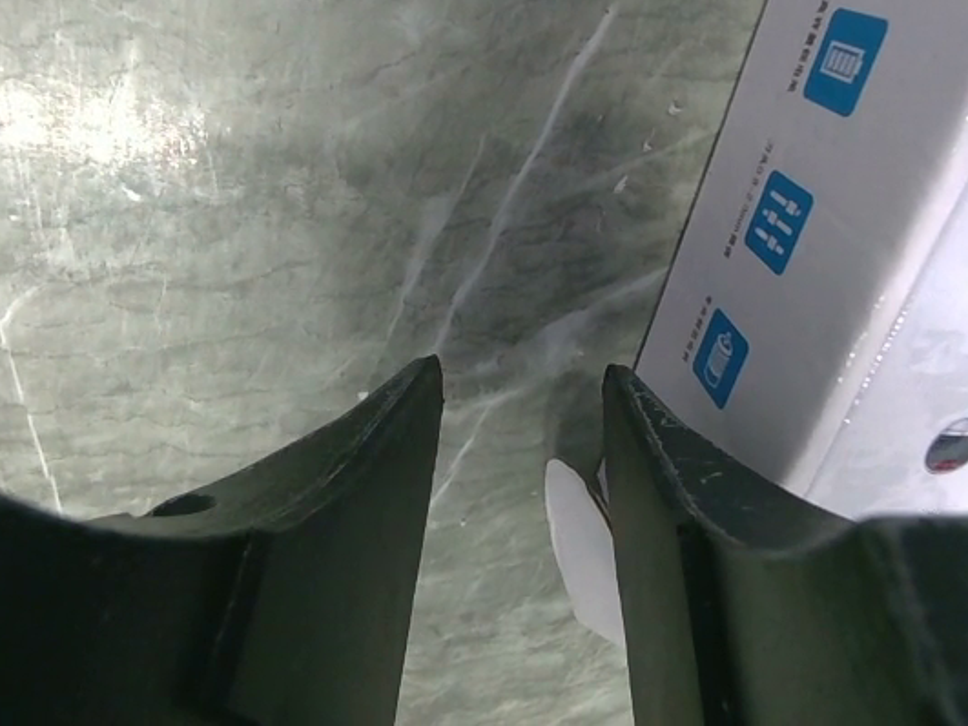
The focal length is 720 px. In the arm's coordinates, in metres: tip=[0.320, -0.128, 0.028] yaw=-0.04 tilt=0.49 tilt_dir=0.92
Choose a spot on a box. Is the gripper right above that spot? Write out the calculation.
Box: pixel (894, 320)
Spot straight below the gripper: (501, 333)
Offset right in the picture ≈ 0.049 m
Offset up in the picture ≈ 0.031 m
Picture right, in the arm's axes = (cos(yaw), sin(yaw)) = (cos(-0.04), sin(-0.04)) = (0.999, -0.040)
Picture up, in the arm's axes = (-sin(yaw), cos(yaw)) = (0.040, 0.999)
Move = offset right × picture right + offset up × picture up = 0.049 × (0.999, -0.040) + 0.031 × (0.040, 0.999) = (0.050, 0.029) m
Goal = tip + move = (0.320, -0.128) + (0.050, 0.029) = (0.370, -0.099) m
Length of the move = √(0.050² + 0.029²) = 0.058 m
Lined up (within 0.02 m)? 0.058 ≥ 0.02, so no
